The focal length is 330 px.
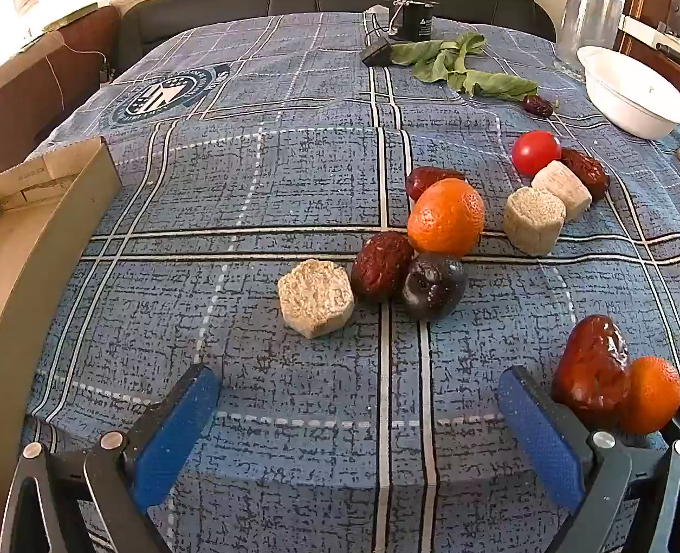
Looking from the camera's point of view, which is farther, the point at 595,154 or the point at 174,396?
the point at 595,154

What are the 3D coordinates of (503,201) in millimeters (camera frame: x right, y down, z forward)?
(88, -40, 162)

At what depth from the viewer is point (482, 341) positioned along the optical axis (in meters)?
0.12

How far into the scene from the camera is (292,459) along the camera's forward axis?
97mm

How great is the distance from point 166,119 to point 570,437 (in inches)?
13.23

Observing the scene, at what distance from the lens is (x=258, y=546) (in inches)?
3.12

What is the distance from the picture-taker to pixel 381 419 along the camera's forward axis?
10.5 cm

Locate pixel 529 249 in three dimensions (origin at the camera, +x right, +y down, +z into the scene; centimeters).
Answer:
(8.9, -1.3, 13.9)

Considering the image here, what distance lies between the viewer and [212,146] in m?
0.19

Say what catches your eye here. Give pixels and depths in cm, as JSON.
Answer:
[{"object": "mandarin", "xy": [446, 224], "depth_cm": 12.0}, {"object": "dark plum", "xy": [434, 284], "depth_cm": 11.4}, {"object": "tomato", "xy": [535, 152], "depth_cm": 15.9}]

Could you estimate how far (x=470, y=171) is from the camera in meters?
0.17

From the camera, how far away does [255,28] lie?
0.42 m

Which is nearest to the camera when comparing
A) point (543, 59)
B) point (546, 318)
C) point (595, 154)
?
point (546, 318)

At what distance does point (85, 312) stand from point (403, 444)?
0.16 meters

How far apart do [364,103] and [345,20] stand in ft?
1.11

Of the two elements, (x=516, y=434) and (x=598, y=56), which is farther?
(x=598, y=56)

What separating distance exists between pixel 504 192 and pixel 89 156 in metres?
0.26

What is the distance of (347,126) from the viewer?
0.19 m
